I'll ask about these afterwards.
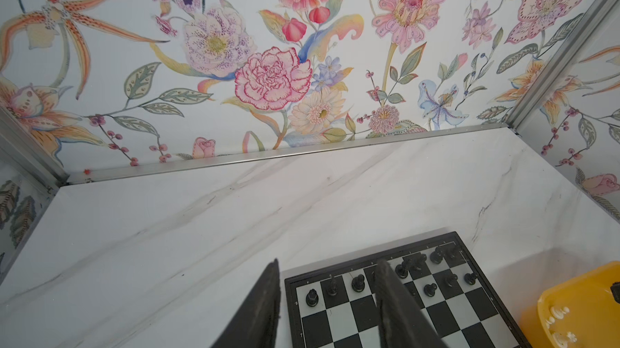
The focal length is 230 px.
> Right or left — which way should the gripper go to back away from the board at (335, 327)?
Left.
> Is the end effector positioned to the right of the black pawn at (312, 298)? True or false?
True.
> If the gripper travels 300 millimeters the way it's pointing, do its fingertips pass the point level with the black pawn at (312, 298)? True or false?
True.
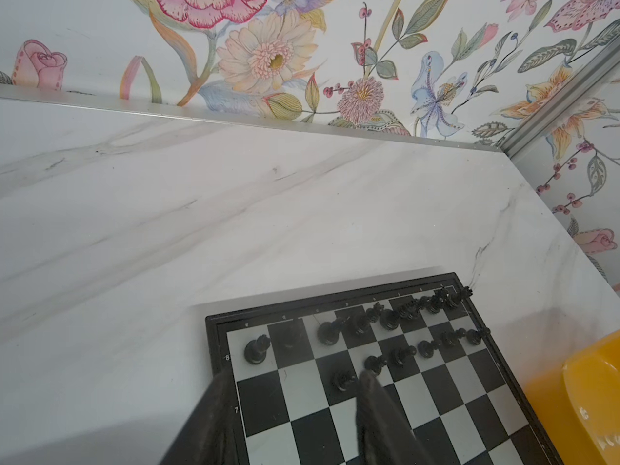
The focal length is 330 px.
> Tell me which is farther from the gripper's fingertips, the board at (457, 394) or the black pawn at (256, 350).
The board.
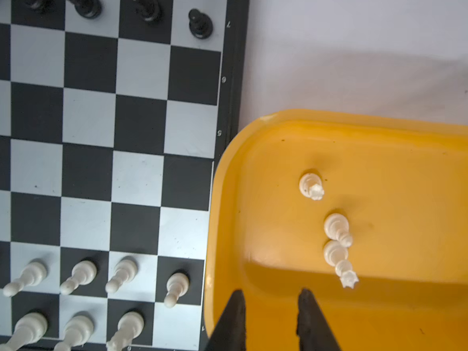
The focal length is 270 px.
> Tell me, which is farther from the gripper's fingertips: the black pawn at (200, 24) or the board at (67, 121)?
The board.
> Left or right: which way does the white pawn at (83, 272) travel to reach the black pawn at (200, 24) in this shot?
Right.
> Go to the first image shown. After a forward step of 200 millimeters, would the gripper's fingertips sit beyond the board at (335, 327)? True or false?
True.
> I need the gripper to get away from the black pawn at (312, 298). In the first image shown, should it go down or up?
Up.
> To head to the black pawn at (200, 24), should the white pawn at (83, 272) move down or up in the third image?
Up.
